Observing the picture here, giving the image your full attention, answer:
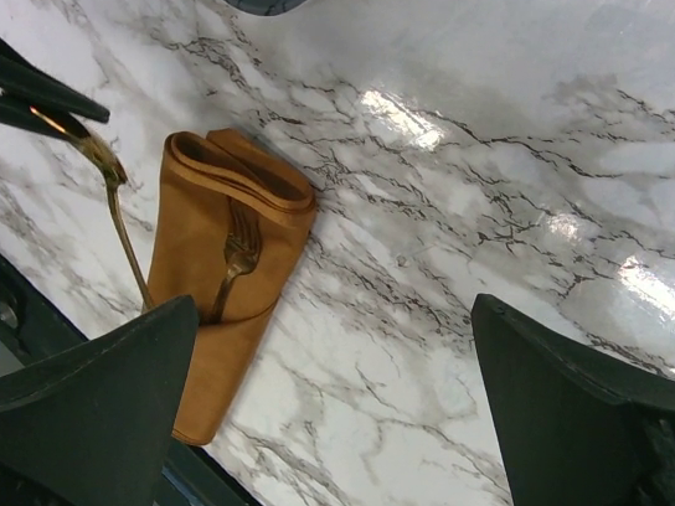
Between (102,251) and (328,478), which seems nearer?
(328,478)

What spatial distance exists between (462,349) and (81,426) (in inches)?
7.23

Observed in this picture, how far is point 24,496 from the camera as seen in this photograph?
74mm

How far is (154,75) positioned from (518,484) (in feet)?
0.86

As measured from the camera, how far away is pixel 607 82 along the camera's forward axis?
16.2 centimetres

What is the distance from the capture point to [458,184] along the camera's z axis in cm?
20.4

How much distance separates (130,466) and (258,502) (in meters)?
0.34

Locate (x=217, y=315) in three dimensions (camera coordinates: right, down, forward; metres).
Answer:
(-0.073, 0.038, 0.301)

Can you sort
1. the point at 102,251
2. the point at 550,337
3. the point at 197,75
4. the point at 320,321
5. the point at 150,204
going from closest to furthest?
the point at 550,337 < the point at 197,75 < the point at 320,321 < the point at 150,204 < the point at 102,251

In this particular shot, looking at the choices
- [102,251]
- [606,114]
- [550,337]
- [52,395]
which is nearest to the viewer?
[52,395]

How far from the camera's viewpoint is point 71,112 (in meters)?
0.16

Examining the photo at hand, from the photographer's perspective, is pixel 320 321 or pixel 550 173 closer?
pixel 550 173

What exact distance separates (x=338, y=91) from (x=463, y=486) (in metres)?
0.22

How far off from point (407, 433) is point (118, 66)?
10.65 inches

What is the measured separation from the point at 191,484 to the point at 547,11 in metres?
0.47

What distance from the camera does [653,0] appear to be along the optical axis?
147 mm

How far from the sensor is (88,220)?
14.39 inches

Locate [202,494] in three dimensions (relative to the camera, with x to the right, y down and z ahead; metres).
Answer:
(-0.123, 0.221, 0.452)

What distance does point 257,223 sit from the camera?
25.5cm

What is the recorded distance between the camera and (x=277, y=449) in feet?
1.17

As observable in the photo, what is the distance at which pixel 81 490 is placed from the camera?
8.9cm

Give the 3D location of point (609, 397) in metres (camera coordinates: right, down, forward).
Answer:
(0.041, 0.022, 0.072)

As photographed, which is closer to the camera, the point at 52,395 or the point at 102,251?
the point at 52,395
